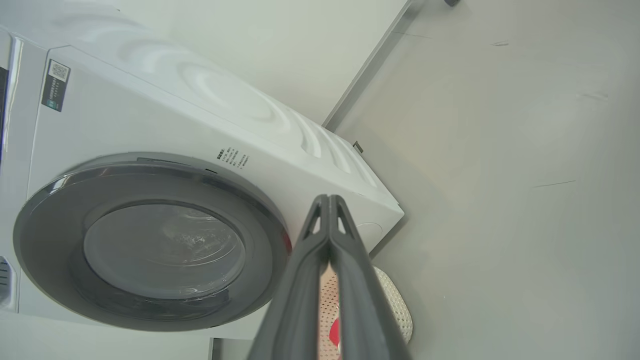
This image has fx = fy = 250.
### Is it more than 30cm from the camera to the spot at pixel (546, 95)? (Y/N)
Y

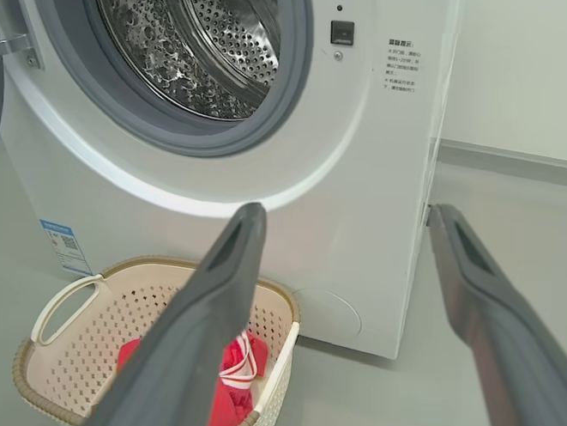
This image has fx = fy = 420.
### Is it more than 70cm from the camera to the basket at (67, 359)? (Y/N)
N

